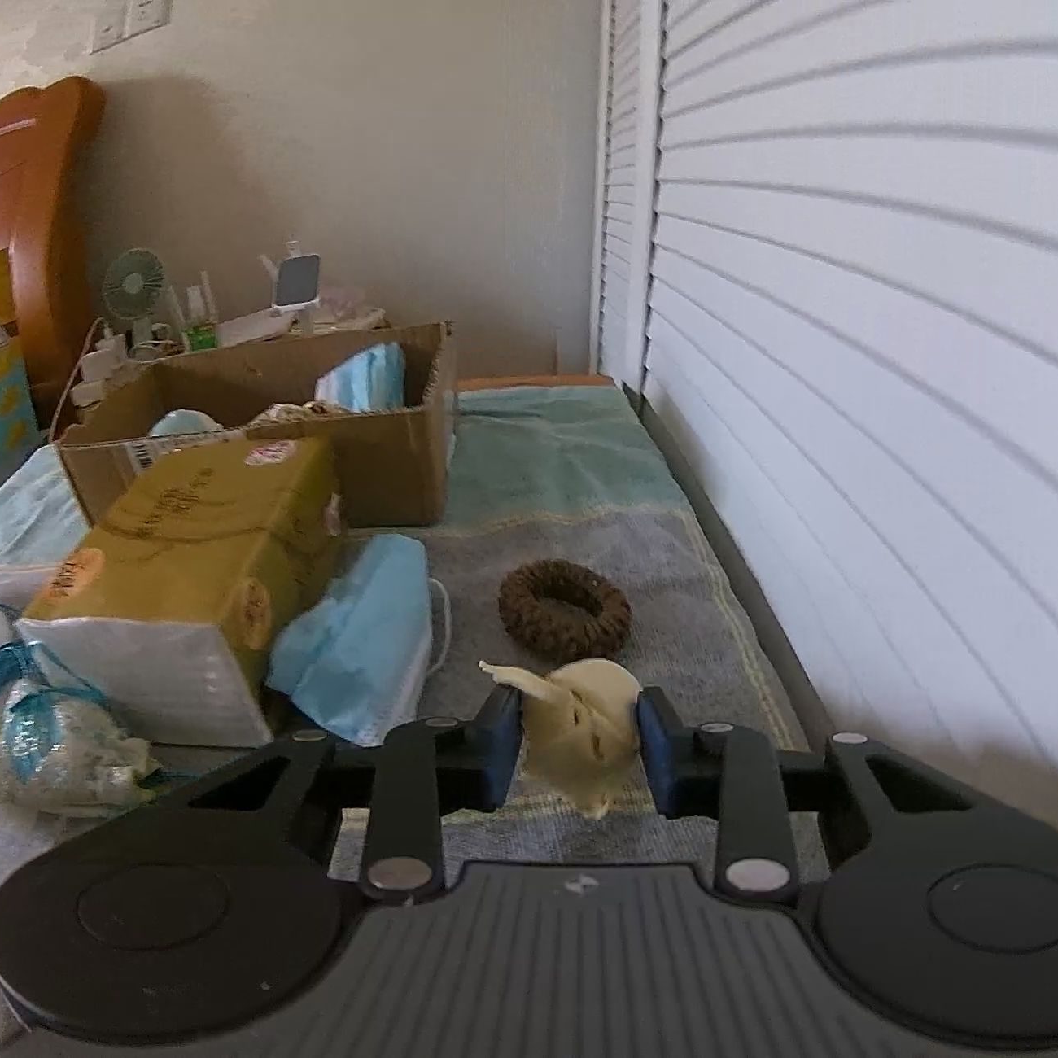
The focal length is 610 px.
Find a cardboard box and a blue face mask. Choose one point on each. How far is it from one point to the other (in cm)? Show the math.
Cardboard box: pixel (391, 456), depth ~ 26.6 cm
Blue face mask: pixel (350, 659), depth ~ 17.3 cm
Gap in the image plane ~ 7.9 cm
Depth gap = 26.6 - 17.3 = 9.3 cm
Distance = sqrt(gap in the image plane**2 + depth gap**2) = sqrt(7.9**2 + 9.3**2) = 12.2 cm
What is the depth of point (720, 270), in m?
0.288
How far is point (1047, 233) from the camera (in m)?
0.087
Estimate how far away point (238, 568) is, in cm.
16.8
